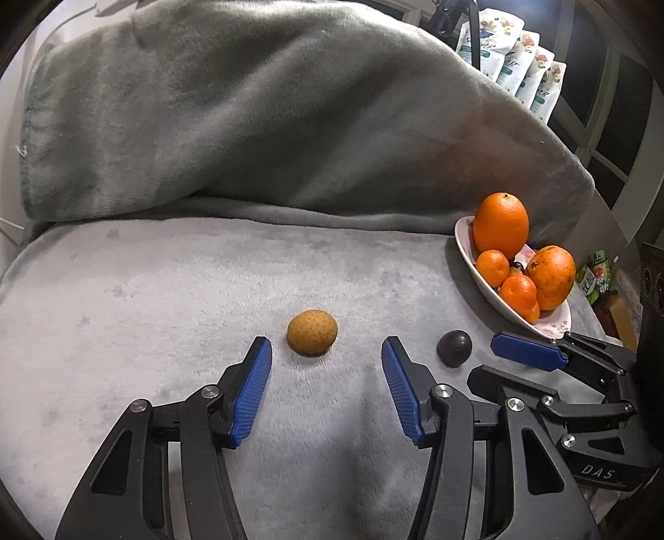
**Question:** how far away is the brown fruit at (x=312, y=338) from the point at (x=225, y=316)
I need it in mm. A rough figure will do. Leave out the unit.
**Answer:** 56

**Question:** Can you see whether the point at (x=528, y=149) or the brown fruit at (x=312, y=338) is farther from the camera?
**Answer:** point at (x=528, y=149)

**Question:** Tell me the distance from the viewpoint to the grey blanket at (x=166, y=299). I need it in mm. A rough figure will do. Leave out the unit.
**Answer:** 141

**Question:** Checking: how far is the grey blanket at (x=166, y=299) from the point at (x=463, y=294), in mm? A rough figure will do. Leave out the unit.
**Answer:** 239

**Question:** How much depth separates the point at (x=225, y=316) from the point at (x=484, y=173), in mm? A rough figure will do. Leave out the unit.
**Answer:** 82

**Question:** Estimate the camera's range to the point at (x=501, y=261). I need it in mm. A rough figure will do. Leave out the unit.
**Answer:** 203

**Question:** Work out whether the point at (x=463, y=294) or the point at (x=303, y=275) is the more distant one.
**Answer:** point at (x=463, y=294)

